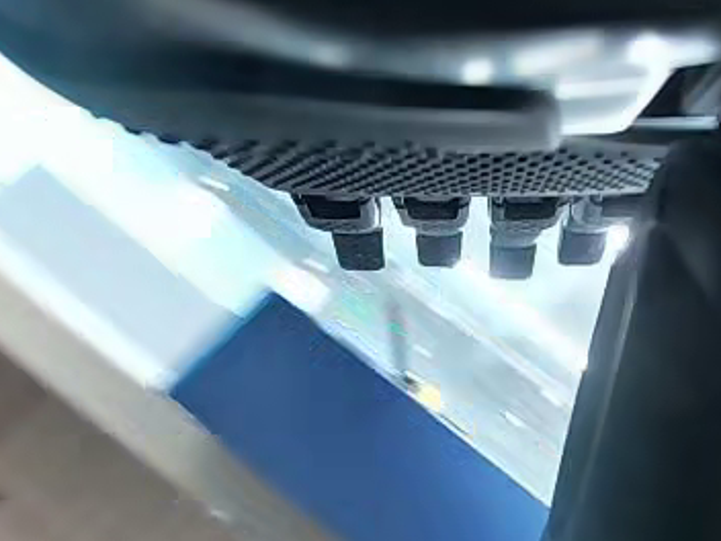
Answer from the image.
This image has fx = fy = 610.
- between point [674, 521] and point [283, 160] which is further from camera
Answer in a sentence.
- Measured from the camera, the farther of point [674, 521] and point [283, 160] is point [283, 160].
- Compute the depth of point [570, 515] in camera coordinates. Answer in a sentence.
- The depth of point [570, 515] is 0.059 m.
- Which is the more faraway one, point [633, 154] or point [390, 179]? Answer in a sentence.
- In terms of distance to the camera, between point [633, 154] and point [390, 179] the larger belongs to point [390, 179].
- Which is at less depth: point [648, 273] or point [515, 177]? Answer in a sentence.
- Point [648, 273] and point [515, 177] differ in depth, and the closer of them is point [648, 273].
